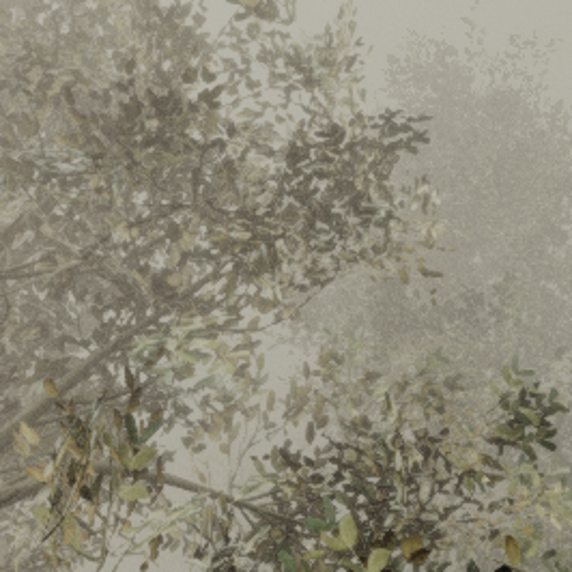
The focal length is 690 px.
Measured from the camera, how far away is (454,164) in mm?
17410

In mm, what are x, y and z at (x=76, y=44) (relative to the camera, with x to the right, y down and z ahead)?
(-2256, -2632, 6984)

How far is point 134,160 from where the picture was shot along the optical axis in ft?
18.0

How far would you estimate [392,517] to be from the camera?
29.8ft

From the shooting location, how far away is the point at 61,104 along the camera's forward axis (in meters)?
6.75

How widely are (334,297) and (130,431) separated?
16003 mm

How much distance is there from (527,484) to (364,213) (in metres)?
3.30

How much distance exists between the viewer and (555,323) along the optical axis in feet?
72.6

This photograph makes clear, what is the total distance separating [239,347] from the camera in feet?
24.4

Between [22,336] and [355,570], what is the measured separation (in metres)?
4.42

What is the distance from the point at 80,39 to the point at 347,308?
11.9m

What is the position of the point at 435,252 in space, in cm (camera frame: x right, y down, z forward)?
(470, -129, 2201)

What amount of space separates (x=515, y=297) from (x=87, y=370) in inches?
406

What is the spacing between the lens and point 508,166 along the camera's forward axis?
19288mm

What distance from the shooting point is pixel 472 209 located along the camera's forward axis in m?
18.2

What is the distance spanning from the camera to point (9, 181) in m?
6.08

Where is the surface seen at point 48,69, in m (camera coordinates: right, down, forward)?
(-2.47, -2.28, 6.78)

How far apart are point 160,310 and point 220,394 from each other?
2163mm
